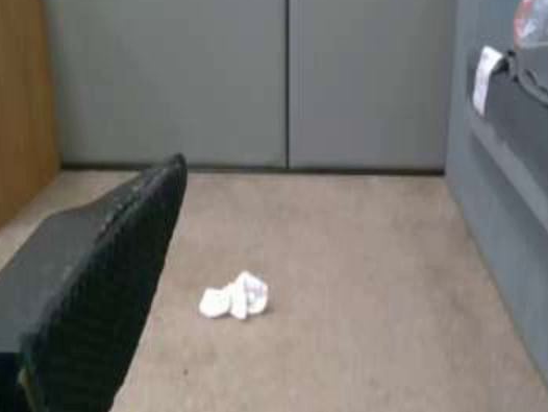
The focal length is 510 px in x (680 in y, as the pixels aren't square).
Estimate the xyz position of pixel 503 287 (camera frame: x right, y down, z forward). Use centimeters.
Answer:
(42.8, 11.6, 90.1)

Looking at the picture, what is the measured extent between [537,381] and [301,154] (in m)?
0.832

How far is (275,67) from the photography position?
1374 millimetres

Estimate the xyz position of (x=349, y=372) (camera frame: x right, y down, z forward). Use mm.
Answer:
(118, 191, 786)

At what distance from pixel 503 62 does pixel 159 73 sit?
2.991 ft

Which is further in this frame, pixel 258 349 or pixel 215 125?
pixel 215 125

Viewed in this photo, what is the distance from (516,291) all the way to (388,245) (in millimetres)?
315

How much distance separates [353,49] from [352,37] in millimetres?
26

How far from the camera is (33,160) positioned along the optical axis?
4.307 ft

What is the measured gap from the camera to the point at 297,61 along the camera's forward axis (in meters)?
1.365

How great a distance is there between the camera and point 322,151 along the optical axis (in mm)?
1445

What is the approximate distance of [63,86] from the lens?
1438mm

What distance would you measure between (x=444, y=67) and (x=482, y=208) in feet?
1.420

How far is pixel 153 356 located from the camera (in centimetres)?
84.8

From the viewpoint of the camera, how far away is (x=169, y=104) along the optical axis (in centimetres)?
143.4

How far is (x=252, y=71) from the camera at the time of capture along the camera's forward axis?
4.542 feet

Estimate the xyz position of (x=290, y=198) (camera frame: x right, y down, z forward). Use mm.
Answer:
(45, -16, 1291)

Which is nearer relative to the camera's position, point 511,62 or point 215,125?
point 511,62

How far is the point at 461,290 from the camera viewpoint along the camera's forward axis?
0.963 meters

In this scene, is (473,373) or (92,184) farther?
(92,184)

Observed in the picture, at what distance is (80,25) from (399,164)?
89.0 centimetres
